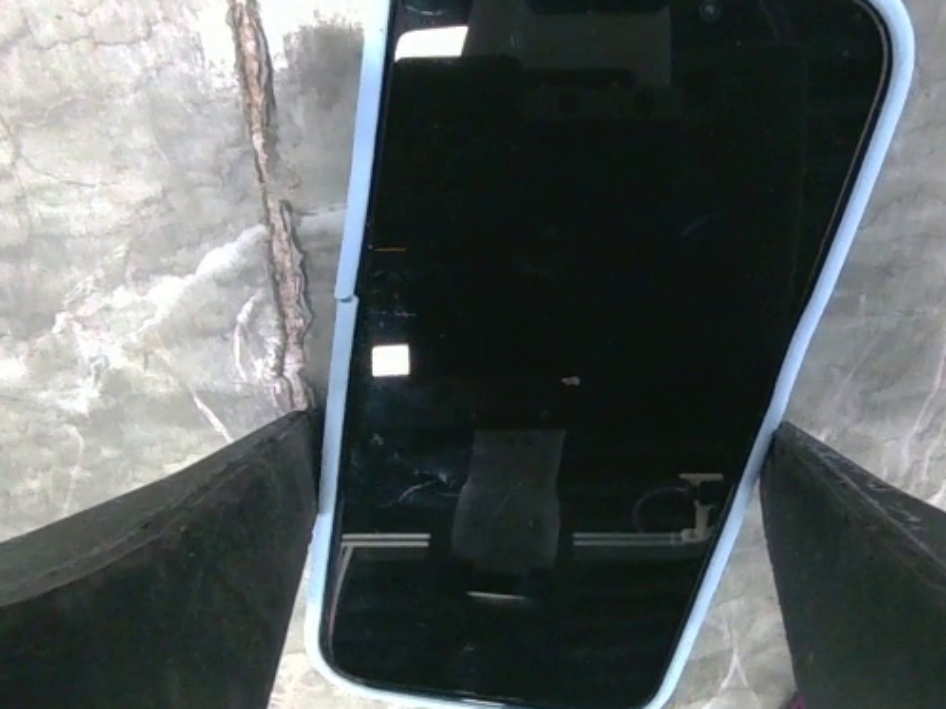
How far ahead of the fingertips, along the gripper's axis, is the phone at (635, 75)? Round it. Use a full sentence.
Counting only the direction the gripper points, the phone at (635, 75) is ahead of the jaw tips by 2 cm.

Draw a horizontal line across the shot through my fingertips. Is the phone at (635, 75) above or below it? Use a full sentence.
The phone at (635, 75) appears above the fingertips in the shot.

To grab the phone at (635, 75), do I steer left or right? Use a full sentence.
In the photo, the phone at (635, 75) is found to the right of the gripper.

